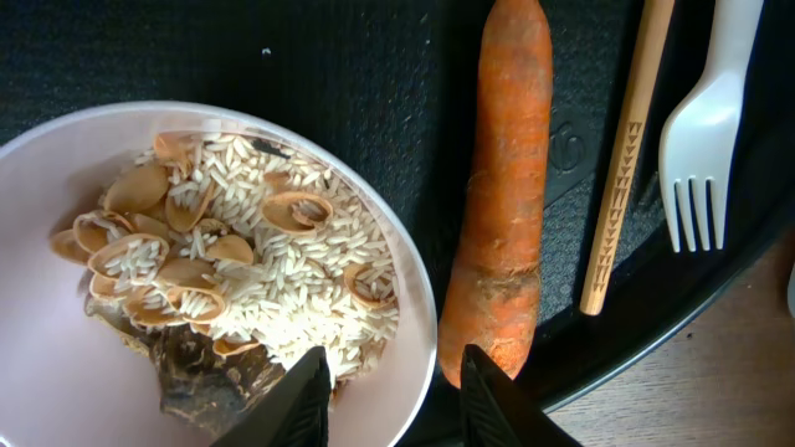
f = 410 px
* **gripper translation to the carrot near (x=503, y=211):** right: 1.2 inches / up: 0.9 inches / forward: 1.5 inches
* **TCP lateral offset to the raised round stamp near (x=574, y=148):** right: 2.4 inches
* **side offset from the fingertips to the wooden chopstick near (x=621, y=163):** right: 3.0 inches
* **fingertip-to-bowl near (x=37, y=348) distance:** 4.0 inches
* **wrist-cam fingertip alignment to the black round tray near (x=374, y=62):** left: 0.3 inches / up: 2.5 inches
* **end effector to the black round tray near (x=374, y=62) axial:** 2.5 inches
